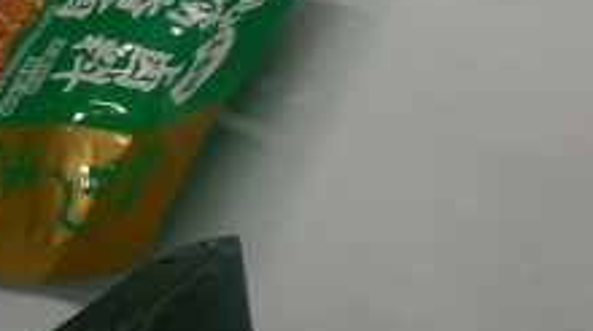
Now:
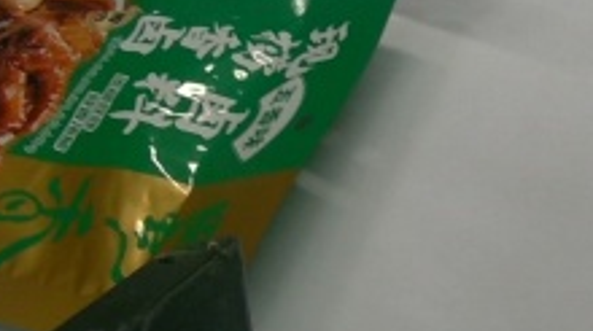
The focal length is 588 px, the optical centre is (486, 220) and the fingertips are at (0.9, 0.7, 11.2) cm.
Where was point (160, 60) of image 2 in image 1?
[97, 23]
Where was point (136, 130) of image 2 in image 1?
[75, 89]
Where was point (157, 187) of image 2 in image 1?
[99, 138]
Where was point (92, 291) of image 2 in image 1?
[42, 237]
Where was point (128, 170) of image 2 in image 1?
[69, 126]
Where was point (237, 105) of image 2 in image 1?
[174, 59]
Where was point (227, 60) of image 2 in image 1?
[162, 18]
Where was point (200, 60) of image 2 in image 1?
[136, 19]
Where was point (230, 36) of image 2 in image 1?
out of view
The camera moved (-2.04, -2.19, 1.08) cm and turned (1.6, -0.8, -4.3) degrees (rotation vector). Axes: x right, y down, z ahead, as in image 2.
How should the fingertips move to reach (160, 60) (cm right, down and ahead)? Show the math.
Same point in image 1: (97, 23)
Lens distortion: small
Corrected for the turn = (97, 23) rotated by (-1.6, 0.8, 4.3) degrees = (127, 15)
Disparity in y = 15 - 60 = -45 px
Pixels from centre = 15 - 220 = -205 px
Depth = (focal length * move down - pixels from centre * move ahead) / disparity = (588 * (-2.19) - (-205) * 1.08) / (-45) = (-1287.72 - (-221.4)) / (-45) = -1066.32 / (-45) = 23.7 cm
Right of the camera = (x - centre x) * depth / focal length = (160 - 486) * 23.7 / 588 = -13.1 cm
Down from the camera = (y - centre y) * depth / focal length = (60 - 220) * 23.7 / 588 = -6.4 cm
Offset = (right, down, depth) - fingertips = (-13.1, -6.4, 23.7) - (0.9, 0.7, 11.2) = (-14.0, -7.1, 12.5) cm
Between the fingers? no
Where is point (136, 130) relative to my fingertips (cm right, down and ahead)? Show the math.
Same point in image 1: (75, 89)
Lens distortion: small
Corrected for the turn = (75, 89) rotated by (-1.6, 0.8, 4.3) degrees = (100, 78)
Disparity in y = 78 - 130 = -52 px
Pixels from centre = 78 - 220 = -142 px
Depth = (focal length * move down - pixels from centre * move ahead) / disparity = (588 * (-2.19) - (-142) * 1.08) / (-52) = (-1287.72 - (-153.36)) / (-52) = -1134.36 / (-52) = 21.8 cm
Right of the camera ~ -13.1 cm
Down from the camera ~ -3.4 cm
Offset = (right, down, depth) - fingertips = (-13.1, -3.4, 21.8) - (0.9, 0.7, 11.2) = (-14.0, -4.1, 10.6) cm
Between the fingers? no
